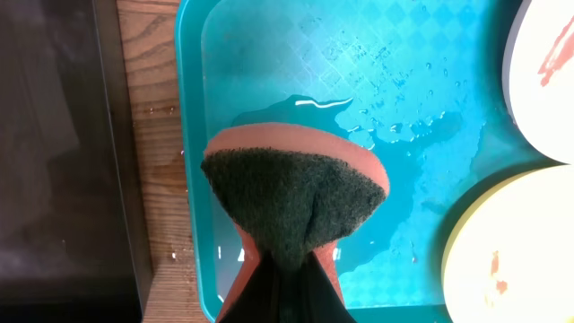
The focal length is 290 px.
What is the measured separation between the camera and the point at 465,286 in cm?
26.9

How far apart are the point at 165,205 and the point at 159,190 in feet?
0.044

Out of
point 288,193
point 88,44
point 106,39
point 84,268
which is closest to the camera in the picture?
point 288,193

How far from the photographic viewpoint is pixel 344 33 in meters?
0.209

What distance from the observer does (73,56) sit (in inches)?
7.88

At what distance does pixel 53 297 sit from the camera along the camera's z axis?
25.5cm

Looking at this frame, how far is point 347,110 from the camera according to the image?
0.225 meters

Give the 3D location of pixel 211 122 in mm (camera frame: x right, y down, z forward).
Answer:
(-59, -30, 221)

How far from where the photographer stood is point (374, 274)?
0.273 m

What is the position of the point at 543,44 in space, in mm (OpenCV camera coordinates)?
(182, -85, 206)

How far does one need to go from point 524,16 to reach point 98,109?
296mm

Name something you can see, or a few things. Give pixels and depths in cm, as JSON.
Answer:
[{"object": "green-red sponge", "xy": [291, 194], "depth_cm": 8.4}]

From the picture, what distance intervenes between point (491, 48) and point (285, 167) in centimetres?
22.1

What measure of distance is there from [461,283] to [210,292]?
0.231 meters

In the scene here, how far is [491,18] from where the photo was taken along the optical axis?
0.692 ft

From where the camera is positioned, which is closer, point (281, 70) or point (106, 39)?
point (106, 39)

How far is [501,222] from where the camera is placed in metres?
0.253

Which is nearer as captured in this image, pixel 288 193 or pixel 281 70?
pixel 288 193
